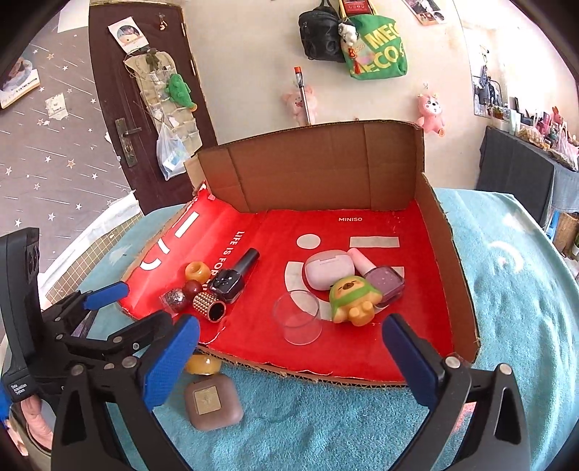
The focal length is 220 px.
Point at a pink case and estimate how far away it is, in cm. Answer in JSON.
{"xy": [327, 270], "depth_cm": 21.9}
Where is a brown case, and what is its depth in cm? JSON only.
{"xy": [212, 400], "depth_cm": 14.3}
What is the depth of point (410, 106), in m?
0.93
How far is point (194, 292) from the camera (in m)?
0.24
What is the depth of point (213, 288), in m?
0.24
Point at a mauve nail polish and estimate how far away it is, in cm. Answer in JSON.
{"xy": [383, 279], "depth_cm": 19.8}
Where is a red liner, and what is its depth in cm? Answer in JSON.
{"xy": [362, 232], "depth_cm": 29.2}
